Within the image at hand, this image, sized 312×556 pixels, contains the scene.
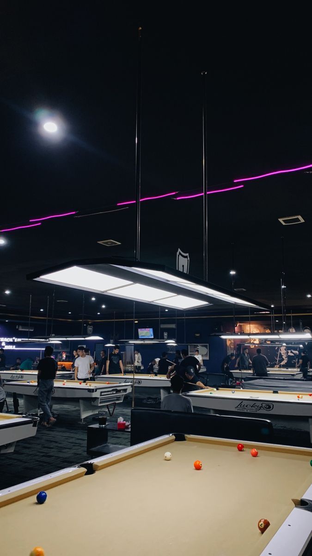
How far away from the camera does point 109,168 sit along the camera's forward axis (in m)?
3.76

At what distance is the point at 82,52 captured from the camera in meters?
2.35

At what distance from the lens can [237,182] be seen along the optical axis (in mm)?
4023

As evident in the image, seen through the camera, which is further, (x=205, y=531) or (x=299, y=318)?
(x=299, y=318)

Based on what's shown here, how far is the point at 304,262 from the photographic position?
7195 mm

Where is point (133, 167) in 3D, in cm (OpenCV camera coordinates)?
(-22, -107, 375)

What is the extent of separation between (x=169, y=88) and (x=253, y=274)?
20.1 ft

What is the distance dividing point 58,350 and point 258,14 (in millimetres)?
18284

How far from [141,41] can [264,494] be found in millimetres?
2580

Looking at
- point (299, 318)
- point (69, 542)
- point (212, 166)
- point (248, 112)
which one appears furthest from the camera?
point (299, 318)

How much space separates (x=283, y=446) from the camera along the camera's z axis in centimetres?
283

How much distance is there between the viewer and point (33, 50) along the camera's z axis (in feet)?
7.63

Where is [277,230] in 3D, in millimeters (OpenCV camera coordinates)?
(1721, -677, 5453)

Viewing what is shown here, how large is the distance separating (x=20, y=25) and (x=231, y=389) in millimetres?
6761

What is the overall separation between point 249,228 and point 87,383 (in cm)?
534

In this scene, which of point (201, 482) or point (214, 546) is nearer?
point (214, 546)

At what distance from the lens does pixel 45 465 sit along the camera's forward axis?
4969 millimetres

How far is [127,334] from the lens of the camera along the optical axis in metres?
18.6

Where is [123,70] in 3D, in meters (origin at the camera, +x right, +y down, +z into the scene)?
(-0.21, -1.35, 2.51)

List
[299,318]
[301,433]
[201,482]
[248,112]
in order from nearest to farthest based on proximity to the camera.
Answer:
1. [201,482]
2. [248,112]
3. [301,433]
4. [299,318]

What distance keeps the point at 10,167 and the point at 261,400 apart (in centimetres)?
469

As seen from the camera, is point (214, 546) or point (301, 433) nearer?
point (214, 546)

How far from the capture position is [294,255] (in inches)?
267
